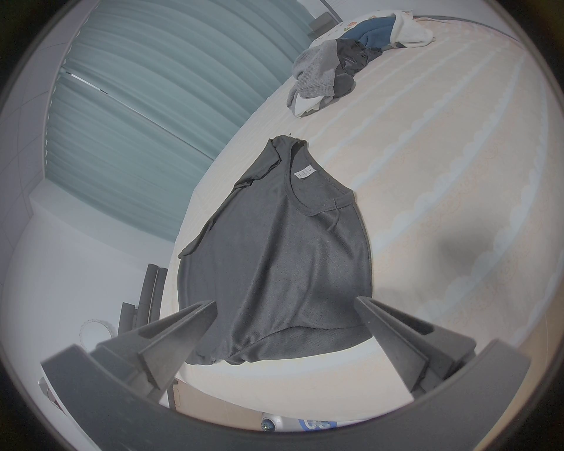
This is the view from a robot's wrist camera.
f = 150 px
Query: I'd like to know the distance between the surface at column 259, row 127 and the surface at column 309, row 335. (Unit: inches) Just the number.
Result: 28.6
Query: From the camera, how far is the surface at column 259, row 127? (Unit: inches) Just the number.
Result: 23.5
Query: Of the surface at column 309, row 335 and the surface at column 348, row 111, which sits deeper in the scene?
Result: surface at column 348, row 111
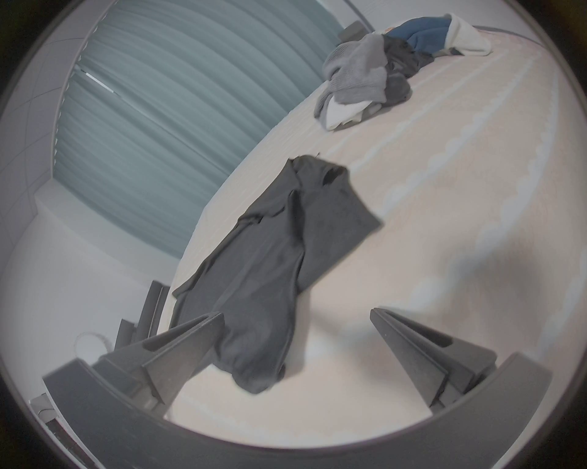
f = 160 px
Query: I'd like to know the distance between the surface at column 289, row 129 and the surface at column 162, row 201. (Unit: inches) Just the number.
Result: 67.5
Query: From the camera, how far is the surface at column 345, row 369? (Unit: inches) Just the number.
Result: 3.3
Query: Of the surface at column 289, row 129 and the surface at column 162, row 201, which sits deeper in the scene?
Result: surface at column 162, row 201
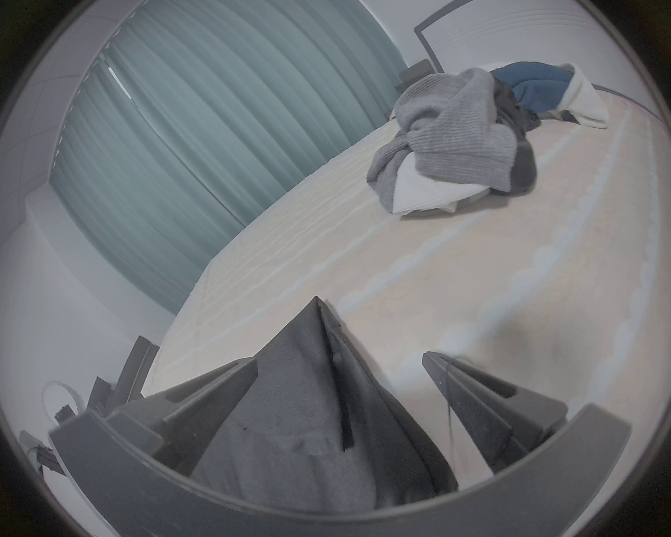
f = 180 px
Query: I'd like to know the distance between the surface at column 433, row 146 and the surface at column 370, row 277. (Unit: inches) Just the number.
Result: 5.0
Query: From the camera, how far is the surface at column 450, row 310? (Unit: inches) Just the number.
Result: 4.0
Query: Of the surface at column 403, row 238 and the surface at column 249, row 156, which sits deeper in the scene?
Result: surface at column 249, row 156
